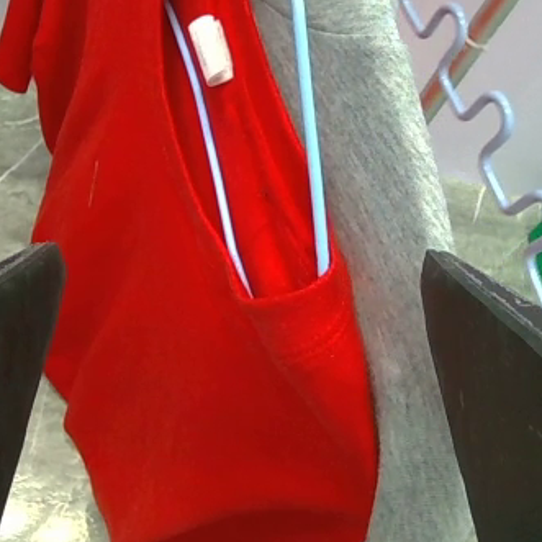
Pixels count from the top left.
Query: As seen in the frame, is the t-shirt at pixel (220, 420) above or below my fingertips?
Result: In the frame, the t-shirt at pixel (220, 420) is below the fingertips.
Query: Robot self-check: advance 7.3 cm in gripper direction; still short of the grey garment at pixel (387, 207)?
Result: No.
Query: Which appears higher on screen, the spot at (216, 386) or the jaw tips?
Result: In the shot, the jaw tips appear higher than the spot at (216, 386).
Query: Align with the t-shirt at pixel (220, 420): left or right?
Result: Left for the t-shirt at pixel (220, 420).
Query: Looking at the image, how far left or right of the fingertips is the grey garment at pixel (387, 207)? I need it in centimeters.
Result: Close to 4.0 cm right.
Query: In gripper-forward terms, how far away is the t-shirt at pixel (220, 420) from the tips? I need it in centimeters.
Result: 1.5 cm forward.
